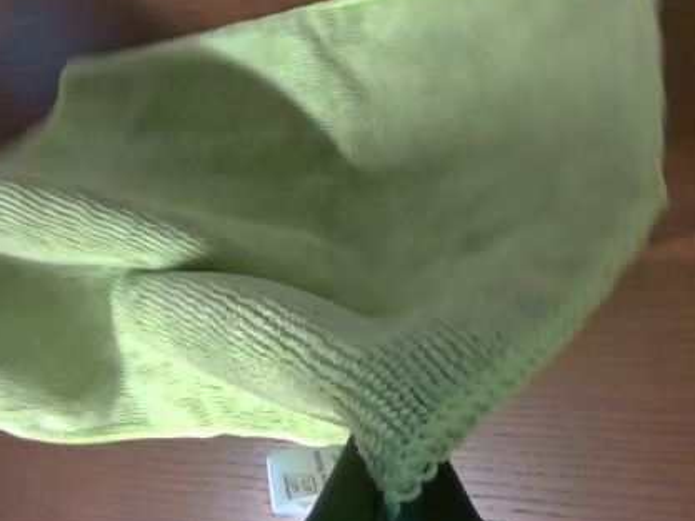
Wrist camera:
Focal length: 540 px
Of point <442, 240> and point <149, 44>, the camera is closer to point <442, 240>.
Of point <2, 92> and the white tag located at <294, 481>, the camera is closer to the white tag located at <294, 481>.
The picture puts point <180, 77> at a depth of 0.271 m.
